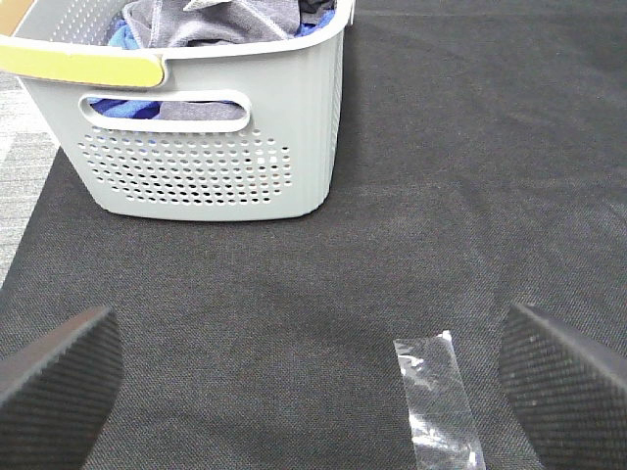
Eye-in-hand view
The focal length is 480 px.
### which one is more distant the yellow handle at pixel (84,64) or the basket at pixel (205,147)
The basket.

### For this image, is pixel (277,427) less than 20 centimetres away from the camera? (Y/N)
N.

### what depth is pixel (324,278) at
41.5 centimetres.

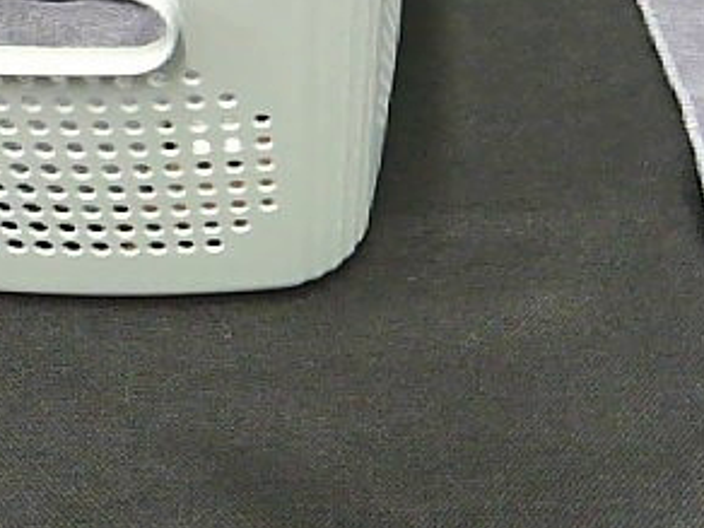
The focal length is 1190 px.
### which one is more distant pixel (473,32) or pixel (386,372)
Pixel (473,32).

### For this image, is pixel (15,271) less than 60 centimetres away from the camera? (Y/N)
Y.

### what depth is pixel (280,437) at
41.5 centimetres.

